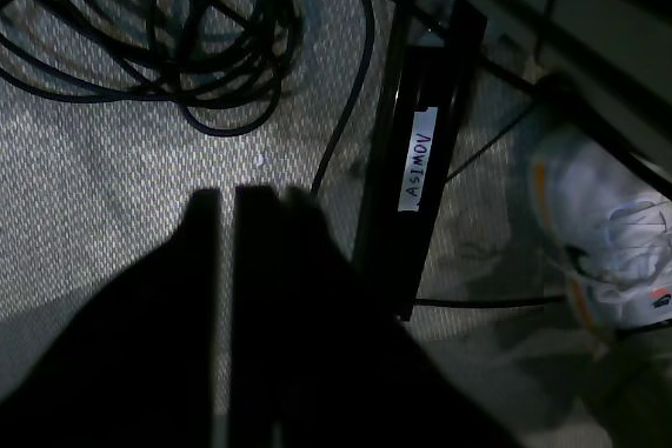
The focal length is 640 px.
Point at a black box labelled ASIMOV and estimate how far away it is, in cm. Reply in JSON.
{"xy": [425, 161], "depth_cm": 62.5}
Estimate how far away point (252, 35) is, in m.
0.607
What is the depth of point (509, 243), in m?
0.751
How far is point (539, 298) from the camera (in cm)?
79.4
